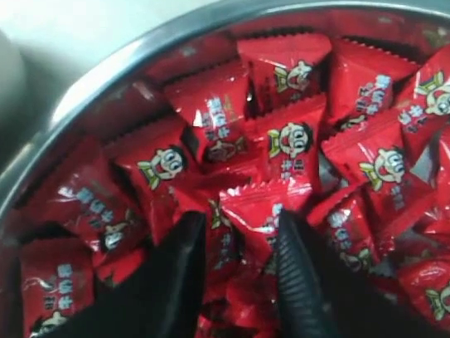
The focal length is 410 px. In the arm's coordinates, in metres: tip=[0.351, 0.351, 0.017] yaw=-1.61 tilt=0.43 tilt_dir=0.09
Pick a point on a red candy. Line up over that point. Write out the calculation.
Red candy: at (56, 268)
Going straight down, the gripper lands at: (244, 231)
Gap right in the picture ≈ -0.060 m
Gap up in the picture ≈ -0.012 m
Picture right, in the arm's axes = (cos(yaw), sin(yaw)) = (cos(-1.61), sin(-1.61)) = (-0.039, -0.999)
Picture up, in the arm's axes = (-sin(yaw), cos(yaw)) = (0.999, -0.039)
Move = gap right × picture right + gap up × picture up = -0.060 × (-0.039, -0.999) + (-0.012) × (0.999, -0.039) = (-0.010, 0.060) m
New position = tip + move = (0.351, 0.351) + (-0.010, 0.060) = (0.341, 0.411) m
Length of the move = √((-0.010)² + 0.060²) = 0.061 m
Lined up already (within 0.02 m)? 0.061 ≥ 0.02, so no
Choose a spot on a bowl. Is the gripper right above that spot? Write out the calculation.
Bowl: at (412, 21)
Going straight down, the gripper lands at: (244, 231)
Gap right in the picture ≈ 0.051 m
Gap up in the picture ≈ 0.066 m
Picture right, in the arm's axes = (cos(yaw), sin(yaw)) = (cos(-1.61), sin(-1.61)) = (-0.039, -0.999)
Picture up, in the arm's axes = (-sin(yaw), cos(yaw)) = (0.999, -0.039)
Move = gap right × picture right + gap up × picture up = 0.051 × (-0.039, -0.999) + 0.066 × (0.999, -0.039) = (0.064, -0.054) m
New position = tip + move = (0.351, 0.351) + (0.064, -0.054) = (0.415, 0.297) m
Length of the move = √(0.064² + (-0.054)²) = 0.084 m
Lined up (within 0.02 m)? 0.084 ≥ 0.02, so no
